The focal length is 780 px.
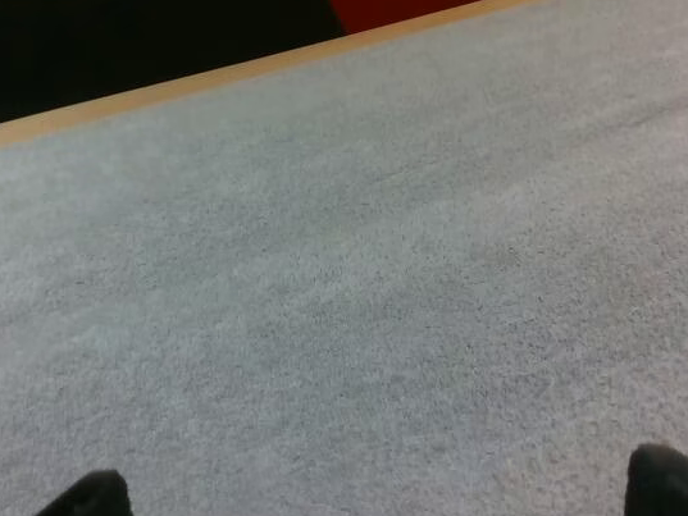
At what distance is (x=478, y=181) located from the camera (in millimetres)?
552

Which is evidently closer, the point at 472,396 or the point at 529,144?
the point at 472,396

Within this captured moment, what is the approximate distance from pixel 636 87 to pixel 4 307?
1.618 feet

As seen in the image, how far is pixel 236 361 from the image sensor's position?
442 millimetres

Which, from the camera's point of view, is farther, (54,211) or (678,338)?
(54,211)

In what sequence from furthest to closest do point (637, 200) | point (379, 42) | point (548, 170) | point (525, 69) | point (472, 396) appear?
point (379, 42) → point (525, 69) → point (548, 170) → point (637, 200) → point (472, 396)

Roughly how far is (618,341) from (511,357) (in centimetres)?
5.9

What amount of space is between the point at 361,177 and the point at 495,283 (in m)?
0.145

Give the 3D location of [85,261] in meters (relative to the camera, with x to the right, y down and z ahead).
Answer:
(-0.173, 0.003, 0.524)

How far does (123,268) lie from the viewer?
0.515 metres

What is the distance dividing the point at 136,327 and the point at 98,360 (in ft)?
0.101

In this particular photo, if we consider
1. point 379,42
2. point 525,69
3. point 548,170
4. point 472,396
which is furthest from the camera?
point 379,42

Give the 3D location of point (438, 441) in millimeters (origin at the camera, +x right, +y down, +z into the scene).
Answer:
(47, 92, 389)

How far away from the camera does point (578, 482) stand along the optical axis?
0.365 metres

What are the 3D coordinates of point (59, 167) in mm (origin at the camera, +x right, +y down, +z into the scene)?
(-223, -71, 617)

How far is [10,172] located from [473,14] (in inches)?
17.38

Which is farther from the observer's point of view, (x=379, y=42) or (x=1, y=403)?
(x=379, y=42)

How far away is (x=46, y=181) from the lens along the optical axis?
603 mm

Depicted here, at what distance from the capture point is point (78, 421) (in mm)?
419

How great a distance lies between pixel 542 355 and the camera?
0.425m

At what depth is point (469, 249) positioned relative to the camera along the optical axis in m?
0.498

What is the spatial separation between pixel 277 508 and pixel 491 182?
0.931 feet

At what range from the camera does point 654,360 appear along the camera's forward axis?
0.416 meters
